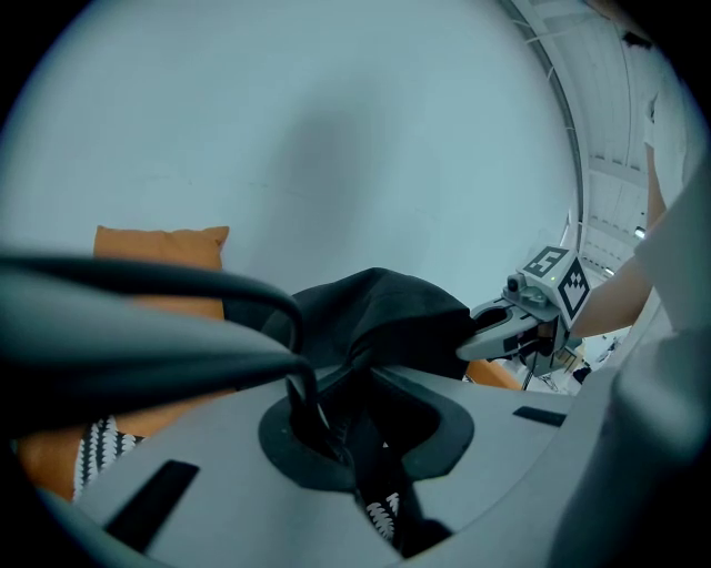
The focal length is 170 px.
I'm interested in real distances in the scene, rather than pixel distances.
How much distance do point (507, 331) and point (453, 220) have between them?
0.54 meters

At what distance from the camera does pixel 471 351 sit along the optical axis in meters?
0.15

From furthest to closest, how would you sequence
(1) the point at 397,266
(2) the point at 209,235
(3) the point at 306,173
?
(1) the point at 397,266
(3) the point at 306,173
(2) the point at 209,235

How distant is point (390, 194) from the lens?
44.4 centimetres

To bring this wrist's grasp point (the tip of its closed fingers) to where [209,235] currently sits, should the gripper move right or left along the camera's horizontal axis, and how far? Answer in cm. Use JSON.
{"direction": "left", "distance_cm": 33.3}

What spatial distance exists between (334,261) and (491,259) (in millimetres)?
809

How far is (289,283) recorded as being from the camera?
471mm

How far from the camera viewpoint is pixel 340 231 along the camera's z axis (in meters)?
0.45

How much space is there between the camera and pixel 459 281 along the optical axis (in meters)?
0.72

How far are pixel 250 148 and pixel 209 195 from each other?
5.68 inches

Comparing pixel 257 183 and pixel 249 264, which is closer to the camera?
pixel 257 183

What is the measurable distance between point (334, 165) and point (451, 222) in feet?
1.50

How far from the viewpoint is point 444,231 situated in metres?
0.56

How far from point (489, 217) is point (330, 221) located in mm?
709

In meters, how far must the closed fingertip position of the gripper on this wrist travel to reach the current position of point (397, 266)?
0.49

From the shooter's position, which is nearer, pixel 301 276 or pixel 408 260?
pixel 301 276

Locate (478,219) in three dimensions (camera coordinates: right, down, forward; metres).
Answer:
(0.520, -0.272, 0.593)

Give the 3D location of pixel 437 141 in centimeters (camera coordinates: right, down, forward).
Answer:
(25.4, -44.3, 39.9)

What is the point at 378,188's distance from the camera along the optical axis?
1.391 feet

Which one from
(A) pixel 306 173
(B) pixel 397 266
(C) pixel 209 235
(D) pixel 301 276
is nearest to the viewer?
(C) pixel 209 235

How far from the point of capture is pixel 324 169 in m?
0.36

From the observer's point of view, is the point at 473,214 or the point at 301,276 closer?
the point at 301,276

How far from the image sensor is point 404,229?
0.51 meters

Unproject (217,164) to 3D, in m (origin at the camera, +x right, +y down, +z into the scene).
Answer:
(-0.311, -0.267, 0.264)

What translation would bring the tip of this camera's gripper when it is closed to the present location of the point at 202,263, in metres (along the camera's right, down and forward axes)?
(-0.329, -0.095, 0.170)

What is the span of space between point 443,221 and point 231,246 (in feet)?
2.19
